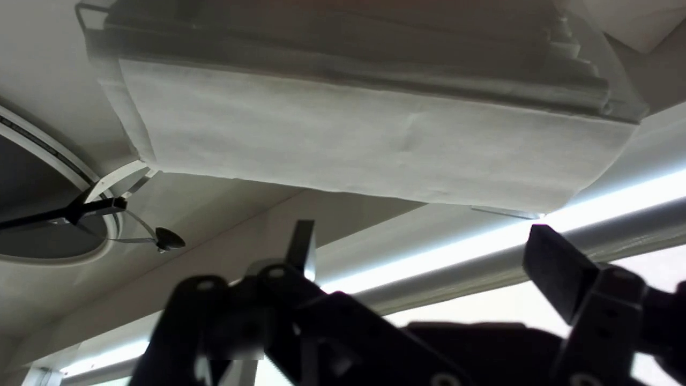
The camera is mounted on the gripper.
Q: Is the distance from the camera to the spot at pixel x=11, y=361 smaller than the distance from the camera to the spot at pixel x=99, y=121? Reply YES or NO.
A: NO
Q: depth check: the spot at pixel x=101, y=298 vs the spot at pixel x=494, y=204, which is farther
A: spot at pixel x=101, y=298
Q: Kindly provide the distance between the spot at pixel x=27, y=148 and the spot at pixel x=99, y=121. Report lengths in centimeters.
A: 8.5
